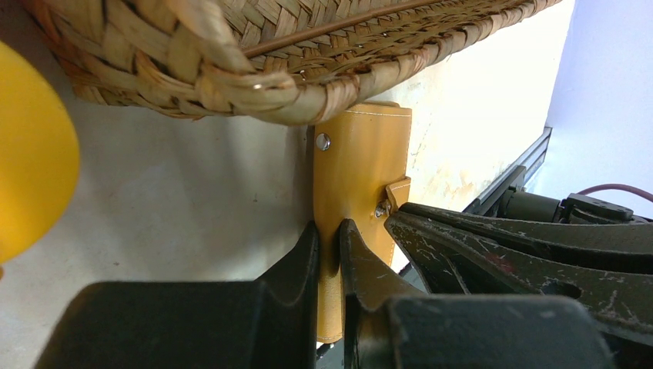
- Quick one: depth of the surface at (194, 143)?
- 10.2 cm
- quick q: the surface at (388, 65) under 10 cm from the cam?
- yes
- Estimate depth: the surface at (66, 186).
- 5.4 cm
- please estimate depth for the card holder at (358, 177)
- 14.6 cm
